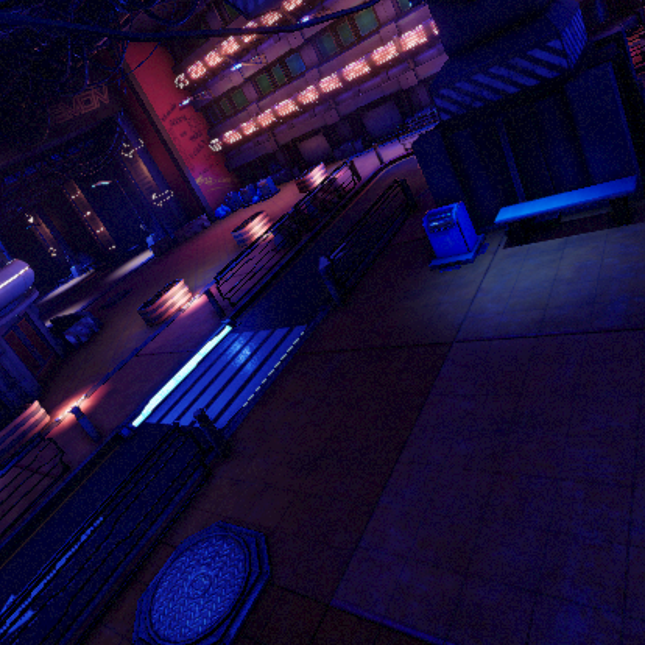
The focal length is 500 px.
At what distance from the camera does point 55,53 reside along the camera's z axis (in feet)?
64.2

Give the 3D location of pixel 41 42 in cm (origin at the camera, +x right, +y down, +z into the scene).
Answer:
(-1140, -1135, 1827)

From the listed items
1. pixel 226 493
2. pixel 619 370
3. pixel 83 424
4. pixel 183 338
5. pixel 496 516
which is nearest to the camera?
pixel 496 516

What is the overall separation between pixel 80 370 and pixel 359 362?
43.3ft

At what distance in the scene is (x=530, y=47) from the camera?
1035cm

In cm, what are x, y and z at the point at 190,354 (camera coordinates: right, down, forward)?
(-403, 93, 1472)

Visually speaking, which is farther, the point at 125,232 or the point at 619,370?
the point at 125,232

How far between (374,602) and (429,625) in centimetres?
67

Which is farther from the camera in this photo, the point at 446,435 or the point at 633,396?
the point at 446,435

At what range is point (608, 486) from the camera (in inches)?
234

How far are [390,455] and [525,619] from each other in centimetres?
282

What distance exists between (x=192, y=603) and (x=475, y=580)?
12.1ft

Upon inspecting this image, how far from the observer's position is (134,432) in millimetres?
12463

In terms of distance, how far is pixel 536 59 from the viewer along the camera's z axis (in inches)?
411

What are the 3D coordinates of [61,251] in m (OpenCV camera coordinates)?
(-24.74, -6.74, 44.05)

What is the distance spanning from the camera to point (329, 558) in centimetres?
662

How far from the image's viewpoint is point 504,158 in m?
11.5

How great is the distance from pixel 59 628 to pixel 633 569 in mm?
7979

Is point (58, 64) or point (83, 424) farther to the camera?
point (58, 64)

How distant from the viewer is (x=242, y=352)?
44.7 ft

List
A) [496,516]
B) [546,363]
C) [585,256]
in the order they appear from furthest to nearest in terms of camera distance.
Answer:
[585,256] → [546,363] → [496,516]

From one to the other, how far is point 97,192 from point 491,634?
132 ft

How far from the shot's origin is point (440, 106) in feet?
38.7
